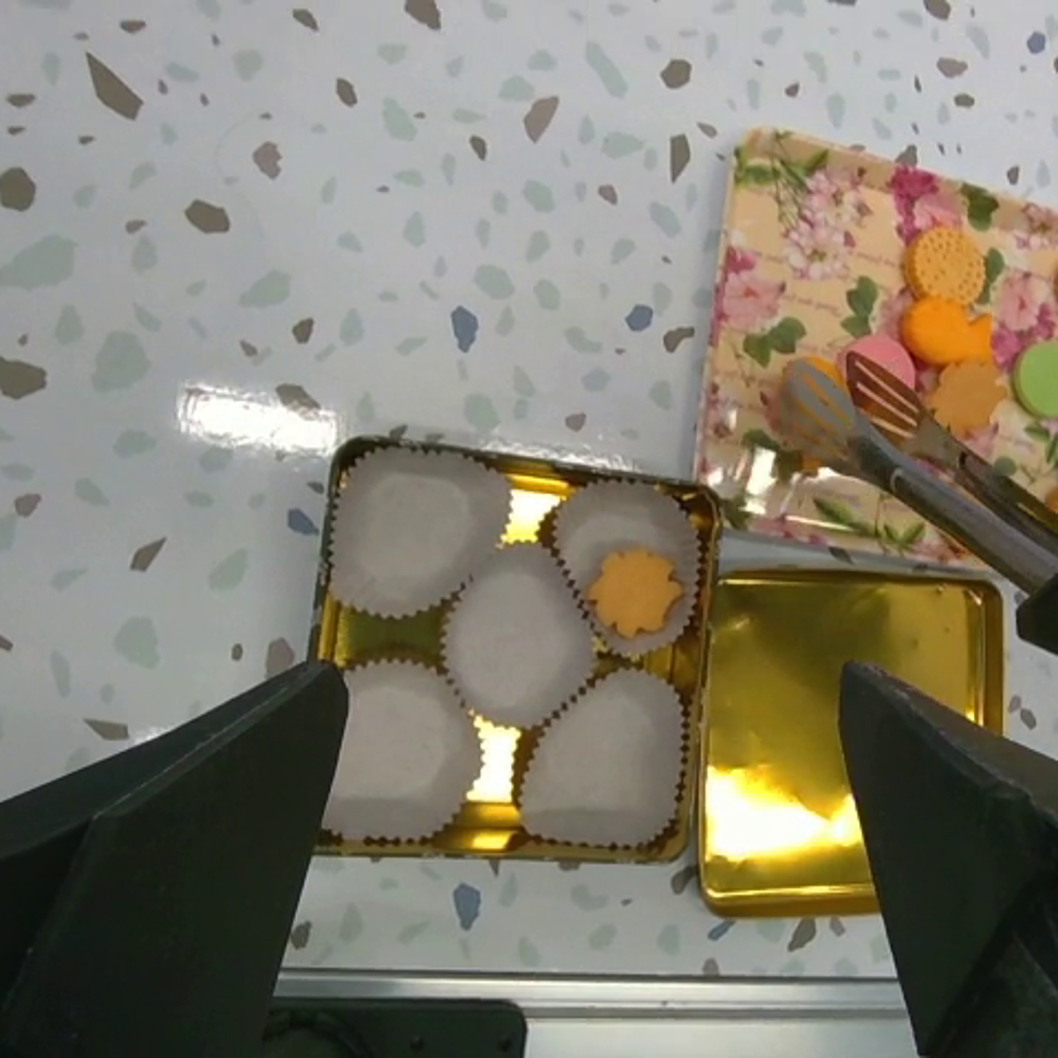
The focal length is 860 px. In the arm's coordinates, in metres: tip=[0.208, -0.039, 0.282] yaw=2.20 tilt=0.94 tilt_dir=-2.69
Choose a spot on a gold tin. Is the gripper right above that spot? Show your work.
Gold tin: pixel (781, 832)
Where the gripper would land: (474, 631)
Gap right in the picture ≈ 0.161 m
Gap up in the picture ≈ -0.105 m
Picture right, in the arm's axes = (cos(yaw), sin(yaw)) = (cos(2.20), sin(2.20)) = (-0.589, 0.808)
Picture up, in the arm's axes = (-sin(yaw), cos(yaw)) = (-0.808, -0.589)
Move = gap right · picture right + gap up · picture up = 0.161 · (-0.589, 0.808) + (-0.105) · (-0.808, -0.589) = (-0.010, 0.192) m
Target = tip + move = (0.208, -0.039) + (-0.010, 0.192) = (0.198, 0.153) m
Length of the move = √((-0.010)² + 0.192²) = 0.192 m
Lined up (within 0.02 m)? 0.192 ≥ 0.02, so no
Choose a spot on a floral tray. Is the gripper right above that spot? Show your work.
Floral tray: pixel (825, 219)
Where the gripper would land: (474, 631)
Gap right in the picture ≈ 0.185 m
Gap up in the picture ≈ 0.222 m
Picture right, in the arm's axes = (cos(yaw), sin(yaw)) = (cos(2.20), sin(2.20)) = (-0.589, 0.808)
Picture up, in the arm's axes = (-sin(yaw), cos(yaw)) = (-0.808, -0.589)
Move = gap right · picture right + gap up · picture up = 0.185 · (-0.589, 0.808) + 0.222 · (-0.808, -0.589) = (-0.288, 0.019) m
Target = tip + move = (0.208, -0.039) + (-0.288, 0.019) = (-0.080, -0.020) m
Length of the move = √((-0.288)² + 0.019²) = 0.289 m
Lined up (within 0.02 m)? 0.289 ≥ 0.02, so no
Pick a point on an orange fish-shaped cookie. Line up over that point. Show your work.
Orange fish-shaped cookie: pixel (942, 336)
Where the gripper would land: (474, 631)
Gap right in the picture ≈ 0.244 m
Gap up in the picture ≈ 0.157 m
Picture right, in the arm's axes = (cos(yaw), sin(yaw)) = (cos(2.20), sin(2.20)) = (-0.589, 0.808)
Picture up, in the arm's axes = (-sin(yaw), cos(yaw)) = (-0.808, -0.589)
Move = gap right · picture right + gap up · picture up = 0.244 · (-0.589, 0.808) + 0.157 · (-0.808, -0.589) = (-0.271, 0.105) m
Target = tip + move = (0.208, -0.039) + (-0.271, 0.105) = (-0.063, 0.066) m
Length of the move = √((-0.271)² + 0.105²) = 0.291 m
Lined up to begin with (within 0.02 m)? 0.291 ≥ 0.02, so no
